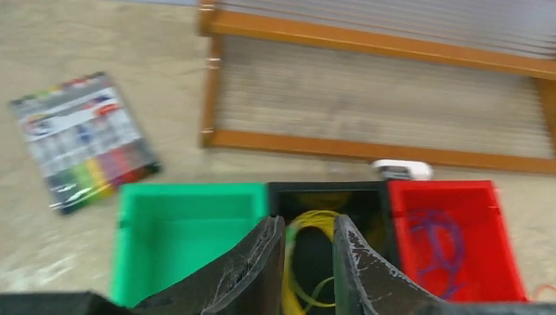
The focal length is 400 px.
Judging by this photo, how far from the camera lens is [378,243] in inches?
15.21

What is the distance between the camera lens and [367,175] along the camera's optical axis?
0.472 meters

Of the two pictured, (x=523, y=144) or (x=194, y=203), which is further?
(x=523, y=144)

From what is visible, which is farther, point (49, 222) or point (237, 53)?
point (237, 53)

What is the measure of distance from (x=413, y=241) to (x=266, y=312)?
0.367 metres

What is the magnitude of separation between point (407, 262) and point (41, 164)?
367mm

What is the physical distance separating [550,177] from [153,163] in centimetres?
50.8

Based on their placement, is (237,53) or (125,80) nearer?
(125,80)

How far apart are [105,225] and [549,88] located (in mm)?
605

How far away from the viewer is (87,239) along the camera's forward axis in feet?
1.342

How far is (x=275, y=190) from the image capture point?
36.4cm

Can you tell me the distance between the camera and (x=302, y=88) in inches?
20.25

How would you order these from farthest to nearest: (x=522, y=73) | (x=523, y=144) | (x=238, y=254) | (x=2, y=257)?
(x=523, y=144) > (x=2, y=257) > (x=522, y=73) > (x=238, y=254)

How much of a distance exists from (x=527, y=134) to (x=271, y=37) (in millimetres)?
410

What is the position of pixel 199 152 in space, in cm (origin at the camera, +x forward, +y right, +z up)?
(46.0, -8.6, 0.5)

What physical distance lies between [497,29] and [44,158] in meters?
0.550

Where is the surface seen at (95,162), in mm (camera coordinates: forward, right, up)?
(431, -184, -5)

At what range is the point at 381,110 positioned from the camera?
0.515 m

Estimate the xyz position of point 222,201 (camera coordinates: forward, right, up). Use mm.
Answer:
(377, -50, -40)

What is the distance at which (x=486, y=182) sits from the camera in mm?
395

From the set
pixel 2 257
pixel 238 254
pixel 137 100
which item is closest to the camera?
pixel 238 254

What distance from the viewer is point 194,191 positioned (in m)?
0.359

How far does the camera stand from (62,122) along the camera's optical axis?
1.456ft
